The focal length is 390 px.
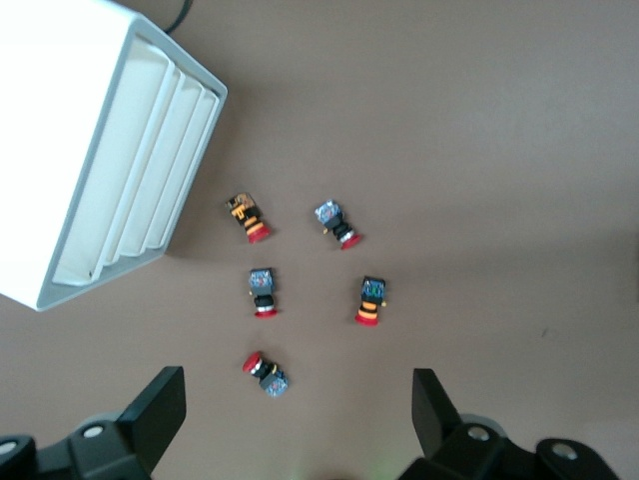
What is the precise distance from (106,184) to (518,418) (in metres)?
0.729

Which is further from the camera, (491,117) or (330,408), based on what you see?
(330,408)

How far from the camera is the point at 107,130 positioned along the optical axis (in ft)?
1.161

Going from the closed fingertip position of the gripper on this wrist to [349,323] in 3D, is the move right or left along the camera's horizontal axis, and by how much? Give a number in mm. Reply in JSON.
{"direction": "right", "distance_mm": 56}

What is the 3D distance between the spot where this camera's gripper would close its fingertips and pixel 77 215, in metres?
0.311

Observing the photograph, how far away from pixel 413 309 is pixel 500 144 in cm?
29.5

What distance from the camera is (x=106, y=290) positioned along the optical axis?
65.1 cm

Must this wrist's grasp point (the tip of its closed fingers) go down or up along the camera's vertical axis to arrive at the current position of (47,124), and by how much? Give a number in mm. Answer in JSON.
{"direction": "up", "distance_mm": 164}

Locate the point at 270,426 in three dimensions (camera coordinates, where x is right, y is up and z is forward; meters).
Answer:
(-0.094, -0.324, 0.686)

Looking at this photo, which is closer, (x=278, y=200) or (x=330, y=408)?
(x=278, y=200)

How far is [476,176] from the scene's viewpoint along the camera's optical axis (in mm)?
606

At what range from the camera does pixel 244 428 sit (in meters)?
0.688

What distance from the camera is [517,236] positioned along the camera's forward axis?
0.621 meters

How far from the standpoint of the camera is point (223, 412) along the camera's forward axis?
26.91 inches

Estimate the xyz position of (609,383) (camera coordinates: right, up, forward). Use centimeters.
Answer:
(49.3, -23.9, 65.9)

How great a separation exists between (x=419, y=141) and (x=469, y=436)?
21.63 inches

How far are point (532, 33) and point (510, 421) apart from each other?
63.3 centimetres

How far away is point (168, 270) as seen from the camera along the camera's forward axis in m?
0.643

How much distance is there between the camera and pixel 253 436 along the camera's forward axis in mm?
690

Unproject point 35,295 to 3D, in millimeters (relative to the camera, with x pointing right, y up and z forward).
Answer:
(-264, -47, 352)

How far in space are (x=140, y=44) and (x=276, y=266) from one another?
37.3 cm

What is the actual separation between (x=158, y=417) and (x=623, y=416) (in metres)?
0.828

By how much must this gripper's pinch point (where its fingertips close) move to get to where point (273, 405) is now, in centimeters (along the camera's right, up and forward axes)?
(-7.7, -22.1, 51.5)

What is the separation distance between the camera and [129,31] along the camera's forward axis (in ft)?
1.030

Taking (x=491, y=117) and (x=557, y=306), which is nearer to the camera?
(x=491, y=117)
